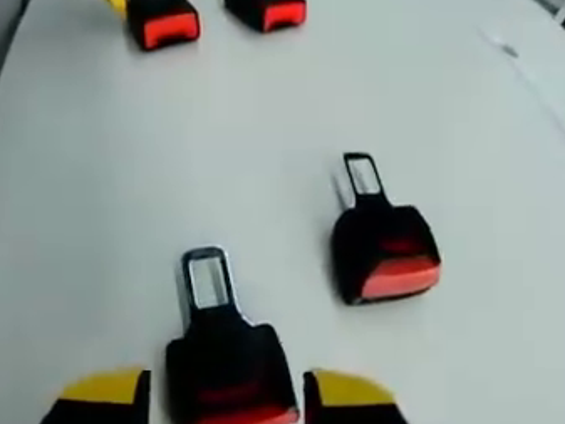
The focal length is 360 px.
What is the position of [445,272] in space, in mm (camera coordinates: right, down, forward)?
(94, 33, 186)

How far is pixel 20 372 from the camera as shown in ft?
0.386

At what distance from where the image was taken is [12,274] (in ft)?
0.459

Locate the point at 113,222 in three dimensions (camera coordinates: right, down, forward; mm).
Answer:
(-86, 5, 166)

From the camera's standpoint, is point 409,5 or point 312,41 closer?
point 312,41

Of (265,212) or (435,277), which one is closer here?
(435,277)

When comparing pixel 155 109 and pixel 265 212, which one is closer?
pixel 265 212

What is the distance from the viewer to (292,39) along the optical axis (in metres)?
0.276

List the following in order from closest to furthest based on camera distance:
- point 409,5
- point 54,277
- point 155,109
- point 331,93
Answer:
point 54,277
point 155,109
point 331,93
point 409,5

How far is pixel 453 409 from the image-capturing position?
0.148m

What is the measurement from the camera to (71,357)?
0.421ft

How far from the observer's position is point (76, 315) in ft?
0.455

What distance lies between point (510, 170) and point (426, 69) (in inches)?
4.61

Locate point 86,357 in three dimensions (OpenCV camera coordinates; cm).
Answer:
(-8.4, 6.6, 13.0)

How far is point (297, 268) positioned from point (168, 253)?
6.3 centimetres

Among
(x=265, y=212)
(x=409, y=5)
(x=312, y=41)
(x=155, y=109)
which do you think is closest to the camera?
(x=265, y=212)

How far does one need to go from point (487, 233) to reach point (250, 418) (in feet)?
0.604

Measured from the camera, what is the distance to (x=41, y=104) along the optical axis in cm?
19.9

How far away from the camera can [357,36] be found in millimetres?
298

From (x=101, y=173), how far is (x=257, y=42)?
0.546 feet

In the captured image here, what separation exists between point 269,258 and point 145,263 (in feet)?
0.197

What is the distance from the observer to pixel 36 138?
184 mm

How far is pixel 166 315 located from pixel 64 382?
5.8 centimetres
